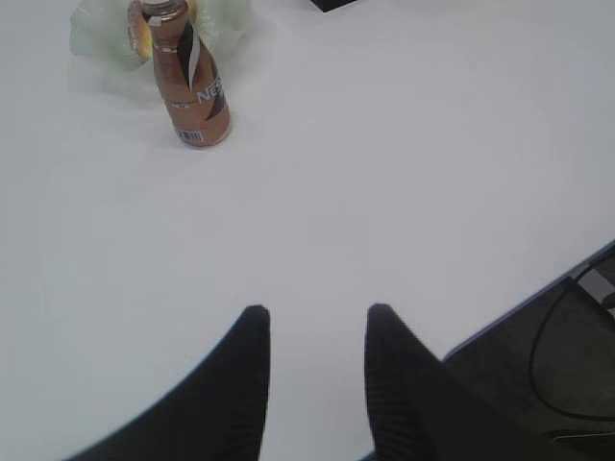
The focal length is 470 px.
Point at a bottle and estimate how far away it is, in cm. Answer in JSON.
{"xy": [188, 82], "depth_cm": 41.6}
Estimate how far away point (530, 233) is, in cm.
38.9
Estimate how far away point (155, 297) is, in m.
0.383
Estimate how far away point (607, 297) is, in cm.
121.2
